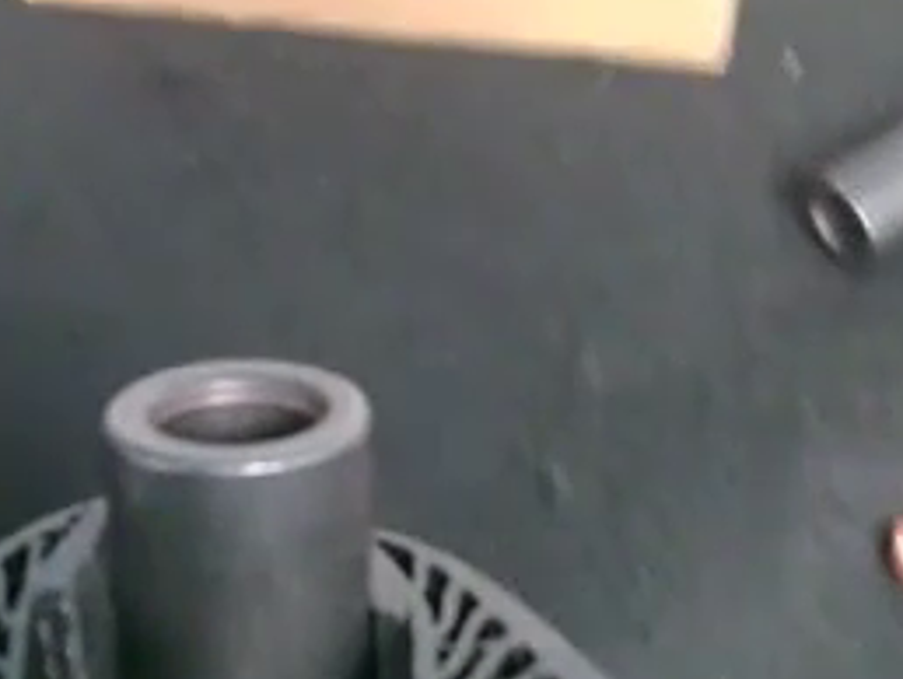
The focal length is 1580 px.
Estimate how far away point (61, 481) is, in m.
0.285
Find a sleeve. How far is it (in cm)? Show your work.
Position in the image: (232, 593)
Edge pixels: (116, 634), (368, 625)
Size in the image = √((368 - 116)² + (634 - 625)²) = 252 px
True size ≈ 1.9 cm
Depth = focal length · true size / size in the image = 1580 · 1.9 / 252 = 11.9 cm
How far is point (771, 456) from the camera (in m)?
0.270
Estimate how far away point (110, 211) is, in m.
0.320
